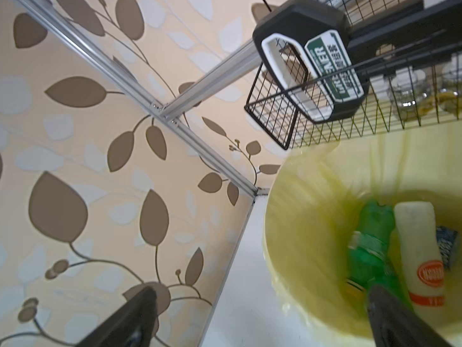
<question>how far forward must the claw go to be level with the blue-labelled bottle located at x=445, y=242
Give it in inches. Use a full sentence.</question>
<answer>Along where the gripper points, the separation between its tips and the blue-labelled bottle located at x=445, y=242 is 7.7in.</answer>
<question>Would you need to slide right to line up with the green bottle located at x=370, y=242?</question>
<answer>Yes</answer>
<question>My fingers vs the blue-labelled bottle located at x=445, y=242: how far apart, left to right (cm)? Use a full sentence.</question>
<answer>The side offset from the fingertips to the blue-labelled bottle located at x=445, y=242 works out to 28.8cm to the right.</answer>
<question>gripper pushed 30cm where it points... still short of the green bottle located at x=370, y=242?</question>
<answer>No</answer>
